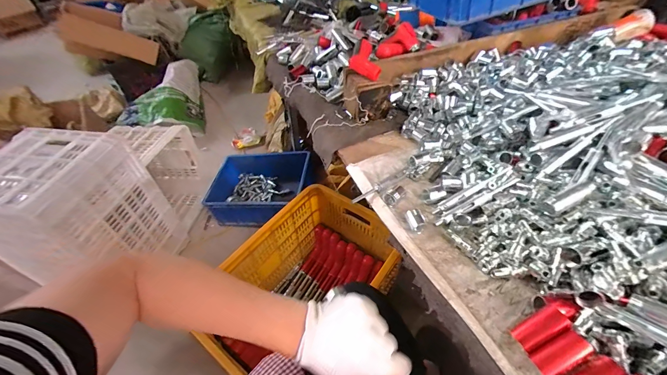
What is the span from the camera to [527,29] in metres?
0.84

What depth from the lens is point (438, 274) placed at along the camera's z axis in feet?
1.43

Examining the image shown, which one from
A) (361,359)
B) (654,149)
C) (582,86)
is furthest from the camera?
(582,86)

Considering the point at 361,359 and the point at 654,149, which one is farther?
the point at 654,149

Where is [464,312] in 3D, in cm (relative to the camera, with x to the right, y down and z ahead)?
(17.5, 16.7, 39.5)

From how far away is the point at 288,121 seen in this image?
47.45 inches

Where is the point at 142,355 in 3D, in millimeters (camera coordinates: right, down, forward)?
(-525, 461, 812)

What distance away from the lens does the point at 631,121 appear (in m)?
0.47

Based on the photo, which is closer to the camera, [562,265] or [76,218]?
[562,265]

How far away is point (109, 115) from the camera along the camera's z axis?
5.573 feet

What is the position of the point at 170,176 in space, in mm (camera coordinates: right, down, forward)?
(-751, -48, 1356)

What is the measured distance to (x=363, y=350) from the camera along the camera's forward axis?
31.1cm

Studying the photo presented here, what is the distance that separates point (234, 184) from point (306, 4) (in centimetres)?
84.0

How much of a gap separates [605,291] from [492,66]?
0.60 meters

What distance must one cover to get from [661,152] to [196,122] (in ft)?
5.86

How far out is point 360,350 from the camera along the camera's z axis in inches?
12.21

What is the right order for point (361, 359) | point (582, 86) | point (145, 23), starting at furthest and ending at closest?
point (145, 23), point (582, 86), point (361, 359)

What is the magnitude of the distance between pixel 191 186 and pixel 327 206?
2.814ft

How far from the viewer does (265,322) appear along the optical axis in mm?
338

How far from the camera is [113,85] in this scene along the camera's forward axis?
1853mm

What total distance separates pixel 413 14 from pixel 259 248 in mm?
923

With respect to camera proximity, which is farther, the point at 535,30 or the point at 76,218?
the point at 535,30

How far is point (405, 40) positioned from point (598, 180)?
0.53 metres
